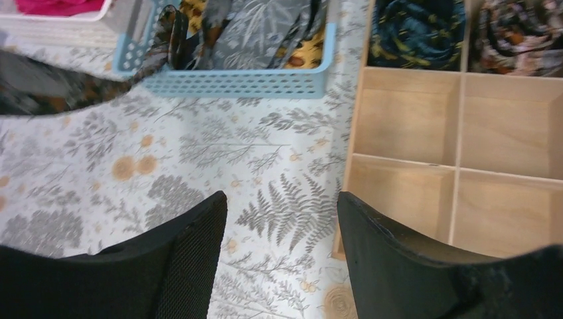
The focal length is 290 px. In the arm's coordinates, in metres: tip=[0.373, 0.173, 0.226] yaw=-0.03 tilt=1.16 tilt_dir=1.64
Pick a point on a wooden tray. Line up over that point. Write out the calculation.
Wooden tray: at (454, 163)
Where the gripper would land: (322, 225)
Gap right in the picture ≈ 0.144 m
Gap up in the picture ≈ 0.058 m
Picture right, in the arm's axes = (cos(yaw), sin(yaw)) = (cos(-0.03), sin(-0.03)) = (1.000, -0.030)
Picture up, in the arm's axes = (-sin(yaw), cos(yaw)) = (0.030, 1.000)
Move = gap right × picture right + gap up × picture up = 0.144 × (1.000, -0.030) + 0.058 × (0.030, 1.000) = (0.146, 0.054) m
Target = tip + move = (0.373, 0.173) + (0.146, 0.054) = (0.519, 0.227) m
Length of the move = √(0.146² + 0.054²) = 0.156 m
Lined up already (within 0.02 m)? 0.156 ≥ 0.02, so no
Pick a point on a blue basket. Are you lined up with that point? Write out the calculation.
Blue basket: at (233, 83)
Where the gripper would land: (322, 225)
Gap right in the picture ≈ -0.105 m
Gap up in the picture ≈ 0.179 m
Picture right, in the arm's axes = (cos(yaw), sin(yaw)) = (cos(-0.03), sin(-0.03)) = (1.000, -0.030)
Picture up, in the arm's axes = (-sin(yaw), cos(yaw)) = (0.030, 1.000)
Move = gap right × picture right + gap up × picture up = -0.105 × (1.000, -0.030) + 0.179 × (0.030, 1.000) = (-0.100, 0.182) m
Target = tip + move = (0.373, 0.173) + (-0.100, 0.182) = (0.273, 0.355) m
Length of the move = √((-0.100)² + 0.182²) = 0.208 m
Lined up (within 0.02 m)? 0.208 ≥ 0.02, so no
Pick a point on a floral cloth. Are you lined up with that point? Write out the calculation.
Floral cloth: at (419, 26)
Where the gripper would land: (322, 225)
Gap right in the picture ≈ 0.132 m
Gap up in the picture ≈ 0.235 m
Picture right, in the arm's axes = (cos(yaw), sin(yaw)) = (cos(-0.03), sin(-0.03)) = (1.000, -0.030)
Picture up, in the arm's axes = (-sin(yaw), cos(yaw)) = (0.030, 1.000)
Move = gap right × picture right + gap up × picture up = 0.132 × (1.000, -0.030) + 0.235 × (0.030, 1.000) = (0.139, 0.231) m
Target = tip + move = (0.373, 0.173) + (0.139, 0.231) = (0.512, 0.404) m
Length of the move = √(0.139² + 0.231²) = 0.270 m
Lined up (within 0.02 m)? 0.270 ≥ 0.02, so no
